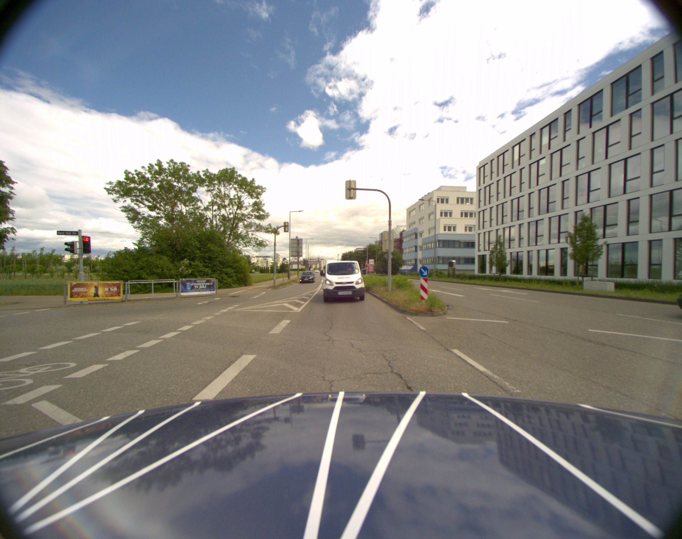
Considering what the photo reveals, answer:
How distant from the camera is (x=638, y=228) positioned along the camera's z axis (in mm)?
18989

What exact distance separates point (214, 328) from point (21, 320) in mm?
7871

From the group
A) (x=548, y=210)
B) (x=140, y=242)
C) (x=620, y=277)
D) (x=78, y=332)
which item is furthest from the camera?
(x=548, y=210)

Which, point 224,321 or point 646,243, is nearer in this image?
point 224,321

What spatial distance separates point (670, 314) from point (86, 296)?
73.9 ft

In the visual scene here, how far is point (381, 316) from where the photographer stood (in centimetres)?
824

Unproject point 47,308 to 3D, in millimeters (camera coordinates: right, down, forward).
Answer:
(-13590, 1670, 11026)

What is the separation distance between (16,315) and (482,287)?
82.5 feet

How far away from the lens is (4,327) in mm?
7603

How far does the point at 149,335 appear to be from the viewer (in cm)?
652

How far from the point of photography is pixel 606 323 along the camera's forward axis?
6629 mm

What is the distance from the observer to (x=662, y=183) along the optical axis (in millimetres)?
17620

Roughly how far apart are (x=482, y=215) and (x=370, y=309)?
3784 cm

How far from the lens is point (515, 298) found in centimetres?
1196

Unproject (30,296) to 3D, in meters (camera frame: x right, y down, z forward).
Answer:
(-21.10, 1.67, 16.21)

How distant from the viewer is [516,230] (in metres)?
31.1

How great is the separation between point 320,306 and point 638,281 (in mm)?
25720

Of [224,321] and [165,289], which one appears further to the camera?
[165,289]

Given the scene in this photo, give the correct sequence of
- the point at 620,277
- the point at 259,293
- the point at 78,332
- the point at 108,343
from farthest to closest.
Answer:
the point at 620,277
the point at 259,293
the point at 78,332
the point at 108,343

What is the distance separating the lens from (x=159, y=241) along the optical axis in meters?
18.2

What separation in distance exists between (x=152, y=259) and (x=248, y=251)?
14647mm

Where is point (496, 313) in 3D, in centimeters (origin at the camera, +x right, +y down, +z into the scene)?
(538, 144, 838)

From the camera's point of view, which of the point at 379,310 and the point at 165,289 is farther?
the point at 165,289
